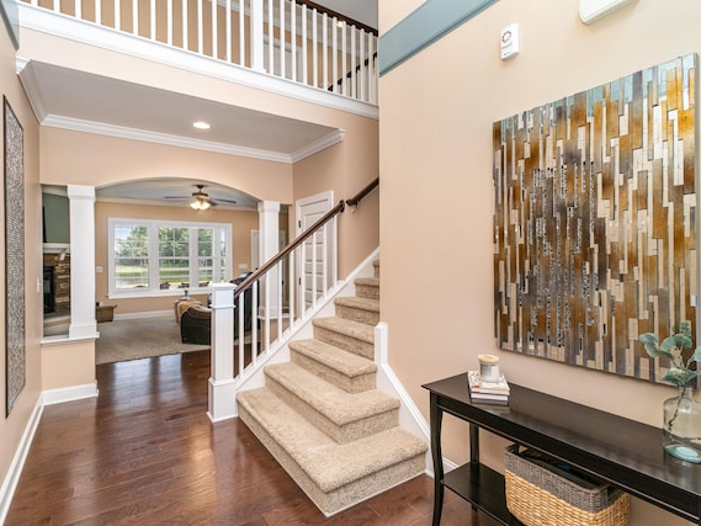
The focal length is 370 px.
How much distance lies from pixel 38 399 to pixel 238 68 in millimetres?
3341

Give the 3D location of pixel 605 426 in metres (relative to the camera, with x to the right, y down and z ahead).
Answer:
(0.95, 0.61, 1.41)

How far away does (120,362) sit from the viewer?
4.62 m

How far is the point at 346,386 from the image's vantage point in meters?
2.60

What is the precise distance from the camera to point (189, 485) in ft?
7.01

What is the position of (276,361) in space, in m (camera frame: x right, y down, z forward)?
(-0.66, 0.88, 3.27)

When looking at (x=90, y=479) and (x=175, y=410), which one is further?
(x=175, y=410)

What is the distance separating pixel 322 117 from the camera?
370 centimetres

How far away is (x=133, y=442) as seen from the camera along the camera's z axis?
262 cm

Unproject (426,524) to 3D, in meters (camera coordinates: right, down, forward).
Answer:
(0.38, 1.32, 1.88)

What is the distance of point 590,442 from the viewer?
1.29 metres

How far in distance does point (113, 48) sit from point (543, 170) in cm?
303

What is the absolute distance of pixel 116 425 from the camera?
2893 mm

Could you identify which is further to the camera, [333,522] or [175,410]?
[175,410]

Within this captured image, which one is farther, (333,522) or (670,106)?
(333,522)

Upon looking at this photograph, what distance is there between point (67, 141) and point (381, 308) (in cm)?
334

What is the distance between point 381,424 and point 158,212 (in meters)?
7.84

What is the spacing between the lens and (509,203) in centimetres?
185

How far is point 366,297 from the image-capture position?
3517mm

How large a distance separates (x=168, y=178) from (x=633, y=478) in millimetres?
4296

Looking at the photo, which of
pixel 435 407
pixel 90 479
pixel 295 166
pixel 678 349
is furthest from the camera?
pixel 295 166

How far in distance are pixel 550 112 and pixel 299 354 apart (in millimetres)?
2483

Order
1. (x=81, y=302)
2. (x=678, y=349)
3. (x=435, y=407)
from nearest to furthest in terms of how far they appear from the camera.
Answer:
(x=678, y=349) < (x=435, y=407) < (x=81, y=302)
